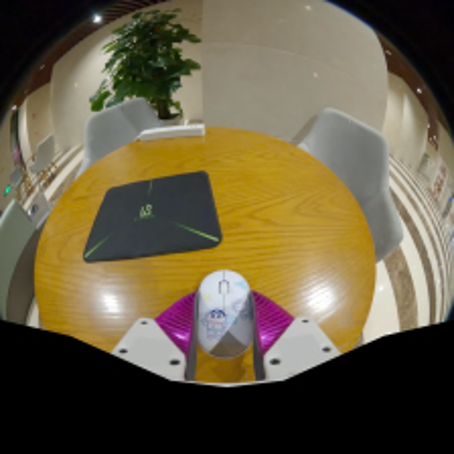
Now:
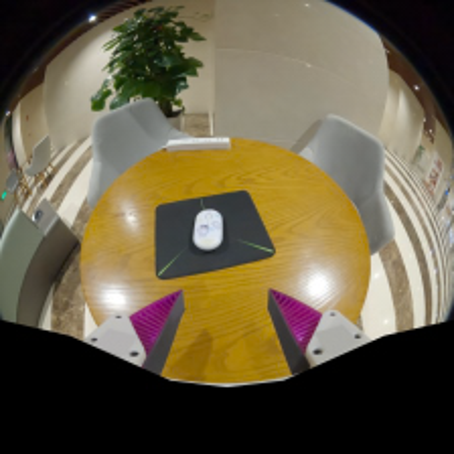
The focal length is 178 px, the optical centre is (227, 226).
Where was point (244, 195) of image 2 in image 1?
[200, 176]
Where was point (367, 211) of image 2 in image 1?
[371, 213]
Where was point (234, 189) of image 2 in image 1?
[191, 170]
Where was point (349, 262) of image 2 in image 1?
[342, 263]
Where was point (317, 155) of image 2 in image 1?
[313, 150]
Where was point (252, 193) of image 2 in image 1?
[211, 174]
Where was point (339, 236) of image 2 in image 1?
[328, 226]
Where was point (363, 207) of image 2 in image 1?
[367, 209]
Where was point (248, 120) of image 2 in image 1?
[238, 116]
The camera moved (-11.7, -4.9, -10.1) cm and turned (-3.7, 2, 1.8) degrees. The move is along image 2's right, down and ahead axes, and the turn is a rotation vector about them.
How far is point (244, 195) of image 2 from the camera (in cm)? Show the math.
Match in image 1: (200, 176)
Lens distortion: small
Without the rotation = (200, 176) rotated by (3.7, -2, -1.8) degrees = (191, 164)
Parallax in x = 191 - 244 = -53 px
Pixels from centre = 191 - 227 = -36 px
Depth = (focal length * move right - pixels from centre * move ahead) / parallax = (178 * (-11.7) - (-36) * (-10.1)) / (-53) = (-2082.6 - 363.6) / (-53) = -2446.2 / (-53) = 46.2 cm
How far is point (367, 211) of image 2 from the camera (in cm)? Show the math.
Match in image 1: (371, 213)
Lens distortion: too large to triangulate
Estimated depth ≈ 82.2 cm
